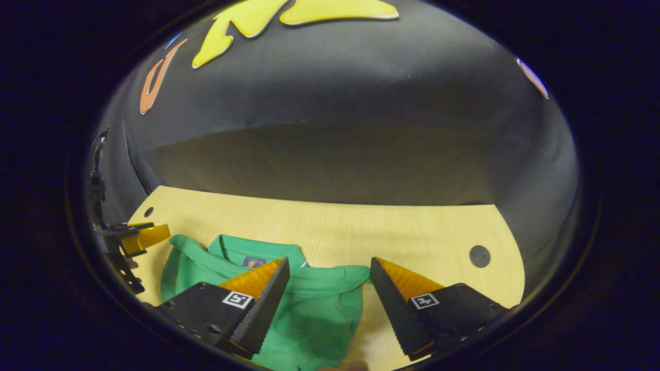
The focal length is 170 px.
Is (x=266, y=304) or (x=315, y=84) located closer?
(x=266, y=304)

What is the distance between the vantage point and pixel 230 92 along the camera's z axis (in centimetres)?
15.5

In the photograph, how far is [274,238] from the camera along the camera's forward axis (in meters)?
0.251

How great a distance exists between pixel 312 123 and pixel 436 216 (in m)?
0.284

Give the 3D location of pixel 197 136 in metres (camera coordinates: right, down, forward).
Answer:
(-0.247, -0.112, 0.213)

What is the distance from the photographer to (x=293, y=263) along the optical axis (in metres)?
0.206

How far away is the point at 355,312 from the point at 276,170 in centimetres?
26.5

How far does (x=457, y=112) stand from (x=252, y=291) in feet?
0.915

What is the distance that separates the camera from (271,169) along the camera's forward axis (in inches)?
10.32

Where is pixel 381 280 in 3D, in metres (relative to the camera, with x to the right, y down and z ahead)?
(0.041, 0.083, 0.110)

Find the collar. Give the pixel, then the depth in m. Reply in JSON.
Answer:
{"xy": [252, 255], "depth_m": 0.217}

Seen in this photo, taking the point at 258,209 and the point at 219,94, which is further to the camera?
the point at 258,209

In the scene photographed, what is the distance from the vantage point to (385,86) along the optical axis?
0.442 feet

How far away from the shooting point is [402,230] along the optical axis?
25.2cm

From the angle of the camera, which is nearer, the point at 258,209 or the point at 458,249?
the point at 458,249

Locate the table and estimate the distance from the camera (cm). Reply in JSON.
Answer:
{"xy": [361, 227], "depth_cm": 26.4}

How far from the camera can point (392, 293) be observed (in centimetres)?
8.3

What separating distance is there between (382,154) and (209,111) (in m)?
0.276

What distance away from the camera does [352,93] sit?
14.8cm
